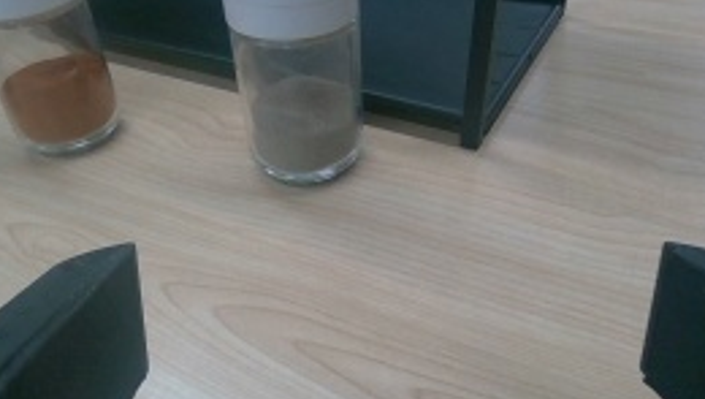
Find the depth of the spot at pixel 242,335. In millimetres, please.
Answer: 208 millimetres
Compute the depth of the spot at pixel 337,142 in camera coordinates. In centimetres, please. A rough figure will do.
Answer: 26 centimetres
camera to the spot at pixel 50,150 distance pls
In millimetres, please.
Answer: 296 millimetres
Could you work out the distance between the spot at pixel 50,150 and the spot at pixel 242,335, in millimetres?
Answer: 162 millimetres
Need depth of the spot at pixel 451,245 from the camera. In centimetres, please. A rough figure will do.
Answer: 24 centimetres
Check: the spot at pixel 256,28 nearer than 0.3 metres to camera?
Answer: yes
